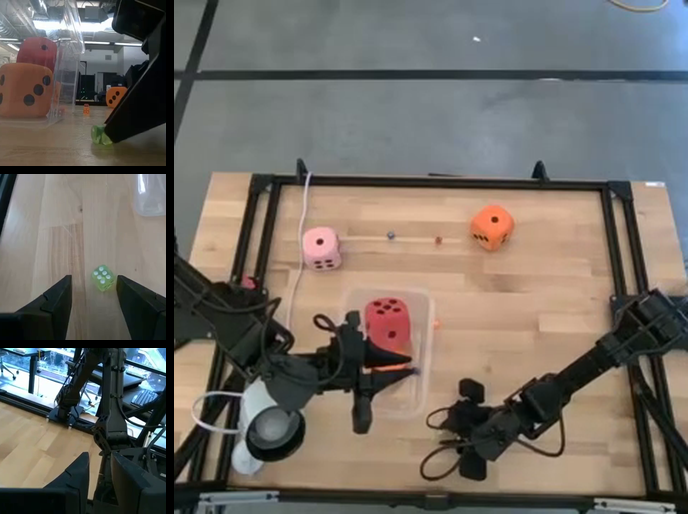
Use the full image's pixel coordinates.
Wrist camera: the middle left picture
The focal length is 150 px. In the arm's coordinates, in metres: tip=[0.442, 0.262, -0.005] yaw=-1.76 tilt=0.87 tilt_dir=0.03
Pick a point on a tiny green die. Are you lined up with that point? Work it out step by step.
Tiny green die: pixel (103, 277)
Spot straight below the gripper: (97, 282)
Gap right in the image ≈ 0.005 m
Gap up in the image ≈ 0.003 m
Image right, in the arm's axes = (cos(yaw), sin(yaw)) = (cos(-1.76), sin(-1.76)) = (-0.188, -0.982)
Image up, in the arm's axes = (-sin(yaw), cos(yaw)) = (0.982, -0.188)
Move = gap right * image right + gap up * image up = 0.005 * (-0.188, -0.982) + 0.003 * (0.982, -0.188) = (0.002, -0.005) m
Target = tip + move = (0.442, 0.262) + (0.002, -0.005) = (0.444, 0.257) m
Length of the move = sqrt(0.002^2 + (-0.005)^2) = 0.005 m
Lined up (within 0.02 m)? 0.005 < 0.02, so yes
